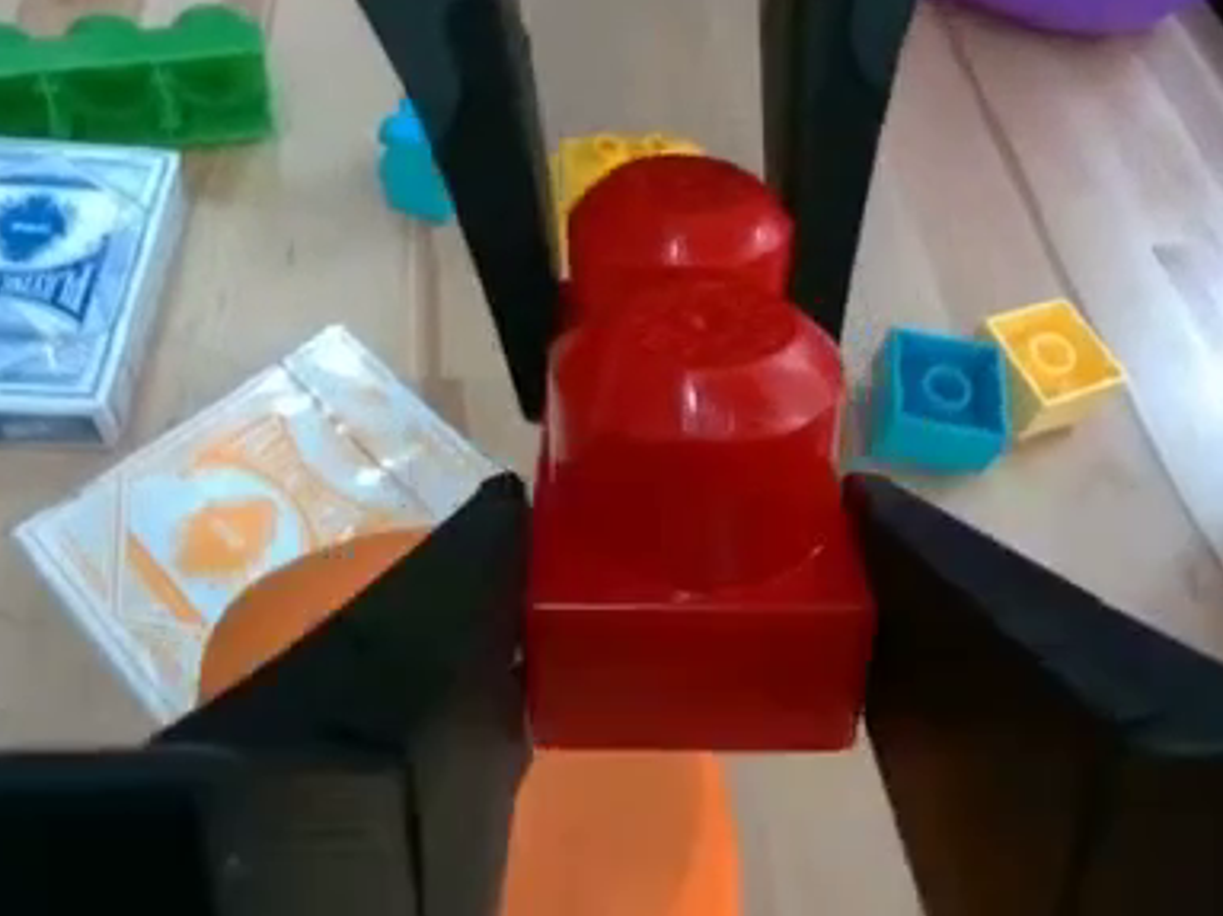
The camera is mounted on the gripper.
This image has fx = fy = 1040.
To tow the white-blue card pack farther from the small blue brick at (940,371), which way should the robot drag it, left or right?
left
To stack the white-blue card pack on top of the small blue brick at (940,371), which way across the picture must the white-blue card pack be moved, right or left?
right
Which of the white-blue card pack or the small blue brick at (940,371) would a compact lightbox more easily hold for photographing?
the small blue brick
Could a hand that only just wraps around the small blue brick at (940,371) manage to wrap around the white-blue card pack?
no
